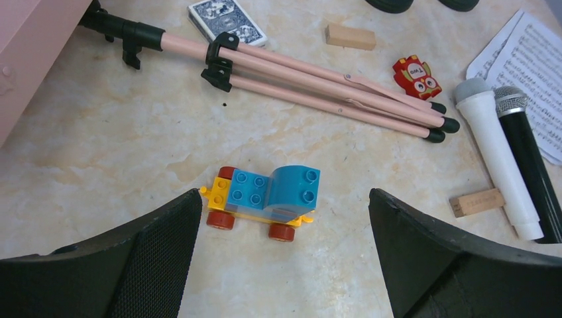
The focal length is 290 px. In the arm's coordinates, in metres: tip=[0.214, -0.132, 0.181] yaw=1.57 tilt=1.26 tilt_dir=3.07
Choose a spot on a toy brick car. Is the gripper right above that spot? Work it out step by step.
Toy brick car: at (274, 199)
Where the gripper would land: (247, 236)
Error right in the image ~ 0.009 m
Error up in the image ~ 0.018 m
Image right, in the arm's axes = (cos(yaw), sin(yaw)) = (cos(1.57), sin(1.57)) = (0.001, 1.000)
Image up, in the arm's axes = (-sin(yaw), cos(yaw)) = (-1.000, 0.001)
Move = error right * image right + error up * image up = 0.009 * (0.001, 1.000) + 0.018 * (-1.000, 0.001) = (-0.018, 0.009) m
Goal = tip + move = (0.214, -0.132) + (-0.018, 0.009) = (0.196, -0.123) m
Length of the move = sqrt((-0.018)**2 + 0.009**2) = 0.02012 m
Lined up (within 0.02 m)? 0.02012 >= 0.02, so no
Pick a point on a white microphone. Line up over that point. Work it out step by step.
White microphone: at (474, 96)
Where the gripper would land: (247, 236)
Error right in the image ~ 0.308 m
Error up in the image ~ 0.198 m
Image right, in the arm's axes = (cos(yaw), sin(yaw)) = (cos(1.57), sin(1.57)) = (0.001, 1.000)
Image up, in the arm's axes = (-sin(yaw), cos(yaw)) = (-1.000, 0.001)
Move = error right * image right + error up * image up = 0.308 * (0.001, 1.000) + 0.198 * (-1.000, 0.001) = (-0.198, 0.308) m
Goal = tip + move = (0.214, -0.132) + (-0.198, 0.308) = (0.016, 0.176) m
Length of the move = sqrt((-0.198)**2 + 0.308**2) = 0.366 m
Lined up before the move (within 0.02 m)? 0.366 >= 0.02, so no
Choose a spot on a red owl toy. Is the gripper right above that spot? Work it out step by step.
Red owl toy: at (414, 79)
Where the gripper would land: (247, 236)
Error right in the image ~ 0.229 m
Error up in the image ~ 0.227 m
Image right, in the arm's axes = (cos(yaw), sin(yaw)) = (cos(1.57), sin(1.57)) = (0.001, 1.000)
Image up, in the arm's axes = (-sin(yaw), cos(yaw)) = (-1.000, 0.001)
Move = error right * image right + error up * image up = 0.229 * (0.001, 1.000) + 0.227 * (-1.000, 0.001) = (-0.227, 0.229) m
Goal = tip + move = (0.214, -0.132) + (-0.227, 0.229) = (-0.013, 0.097) m
Length of the move = sqrt((-0.227)**2 + 0.229**2) = 0.322 m
Lined up (within 0.02 m)? 0.322 >= 0.02, so no
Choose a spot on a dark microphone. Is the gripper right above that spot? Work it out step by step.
Dark microphone: at (509, 95)
Where the gripper would land: (247, 236)
Error right in the image ~ 0.366 m
Error up in the image ~ 0.205 m
Image right, in the arm's axes = (cos(yaw), sin(yaw)) = (cos(1.57), sin(1.57)) = (0.001, 1.000)
Image up, in the arm's axes = (-sin(yaw), cos(yaw)) = (-1.000, 0.001)
Move = error right * image right + error up * image up = 0.366 * (0.001, 1.000) + 0.205 * (-1.000, 0.001) = (-0.205, 0.366) m
Goal = tip + move = (0.214, -0.132) + (-0.205, 0.366) = (0.009, 0.234) m
Length of the move = sqrt((-0.205)**2 + 0.366**2) = 0.420 m
Lined up (within 0.02 m)? 0.420 >= 0.02, so no
